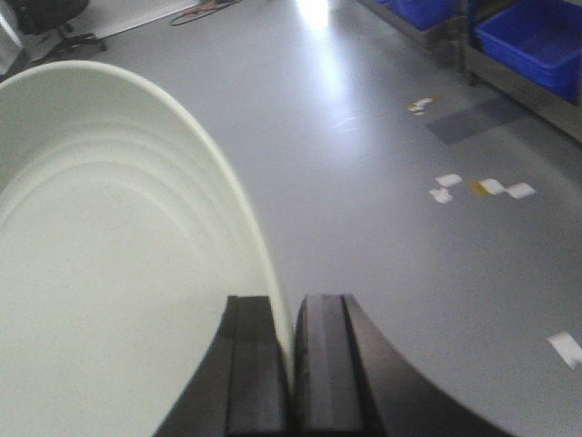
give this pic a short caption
robot's view over a grey floor
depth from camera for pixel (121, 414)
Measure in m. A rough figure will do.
0.2 m
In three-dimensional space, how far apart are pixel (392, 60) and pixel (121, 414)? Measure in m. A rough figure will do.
2.3 m
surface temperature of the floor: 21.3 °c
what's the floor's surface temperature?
the floor's surface temperature is 21.3 °c.
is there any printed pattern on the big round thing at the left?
no, it looks plain and pale with no printed pattern.
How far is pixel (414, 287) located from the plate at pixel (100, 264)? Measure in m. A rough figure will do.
1.2 m
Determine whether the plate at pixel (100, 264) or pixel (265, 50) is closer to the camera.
the plate at pixel (100, 264)
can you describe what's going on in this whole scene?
a big pale plate fills the left side of the view, close to the dark gripper fingers at the bottom. behind it is a shiny grey floor with a few small white and yellowish-brown patches on it. there are blue bins on a rack at the upper right and part of a wheeled chair at the upper left.
